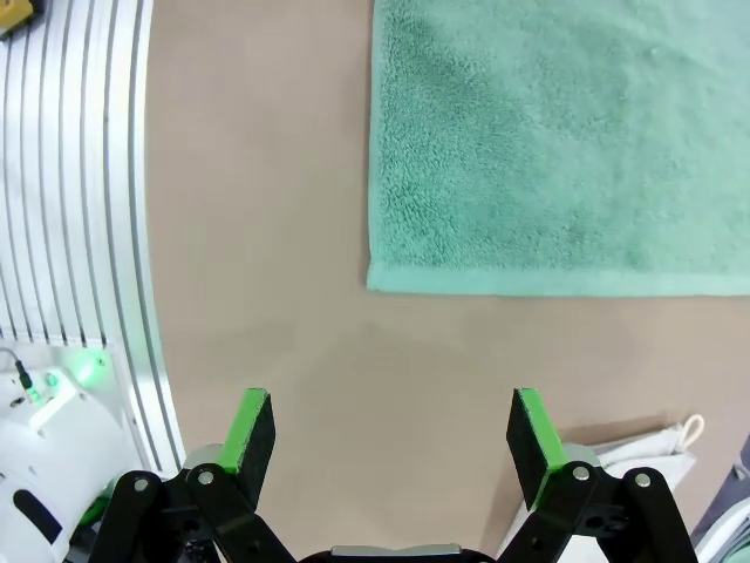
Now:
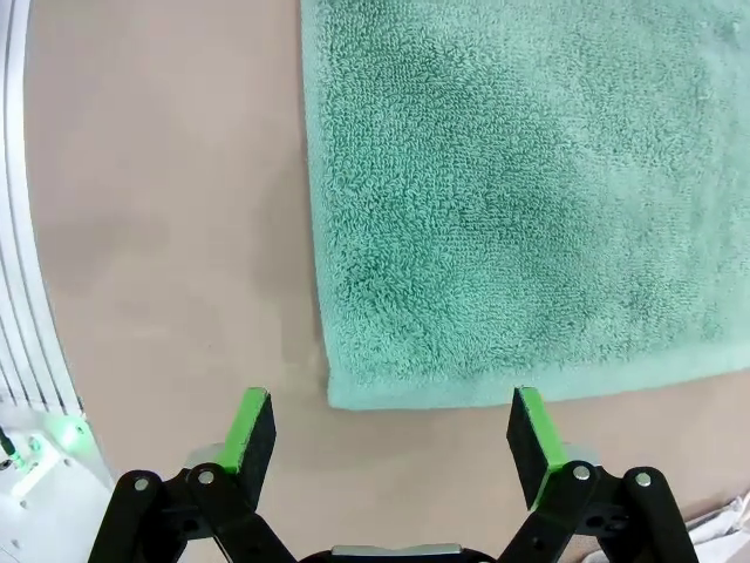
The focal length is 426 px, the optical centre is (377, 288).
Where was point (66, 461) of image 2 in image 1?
[81, 395]
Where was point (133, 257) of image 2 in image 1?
[235, 173]
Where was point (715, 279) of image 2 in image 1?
[634, 220]
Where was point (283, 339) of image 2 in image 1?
[340, 235]
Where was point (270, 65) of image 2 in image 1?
[351, 56]
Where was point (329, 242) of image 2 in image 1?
[379, 170]
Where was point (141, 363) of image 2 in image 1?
[224, 255]
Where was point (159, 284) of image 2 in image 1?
[254, 193]
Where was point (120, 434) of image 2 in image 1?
[188, 321]
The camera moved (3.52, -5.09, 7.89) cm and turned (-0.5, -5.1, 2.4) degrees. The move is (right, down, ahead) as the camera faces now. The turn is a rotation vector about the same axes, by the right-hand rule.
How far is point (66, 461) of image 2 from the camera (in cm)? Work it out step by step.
In image 1: (81, 395)
Lens distortion: too large to triangulate
Depth ≈ 33.0 cm
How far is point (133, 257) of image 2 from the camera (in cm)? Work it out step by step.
In image 1: (235, 173)
Lens distortion: too large to triangulate
Depth ≈ 15.0 cm
